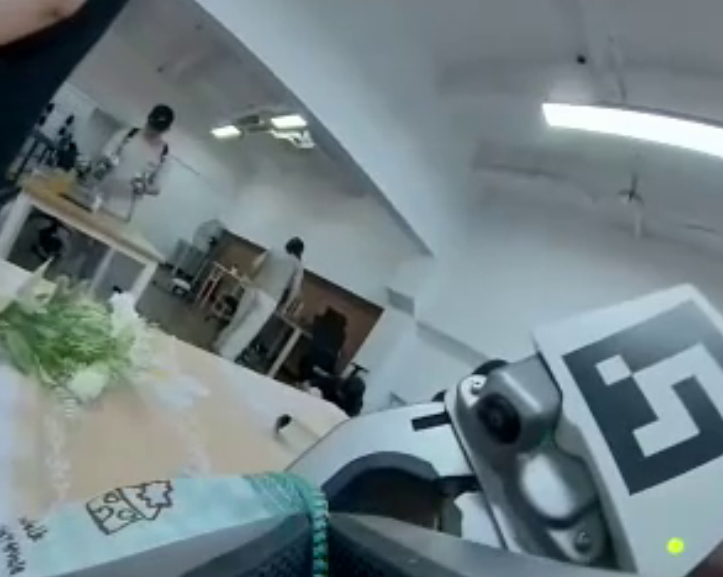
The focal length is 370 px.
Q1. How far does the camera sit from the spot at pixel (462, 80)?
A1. about 288 cm

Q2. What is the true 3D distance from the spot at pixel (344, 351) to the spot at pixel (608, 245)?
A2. about 263 cm

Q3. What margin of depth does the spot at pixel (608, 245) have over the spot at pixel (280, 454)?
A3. about 237 cm

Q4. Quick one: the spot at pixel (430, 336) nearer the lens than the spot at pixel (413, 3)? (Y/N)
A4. N

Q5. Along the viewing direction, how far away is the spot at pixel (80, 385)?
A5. about 28 cm

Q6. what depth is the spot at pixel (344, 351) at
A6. about 385 cm

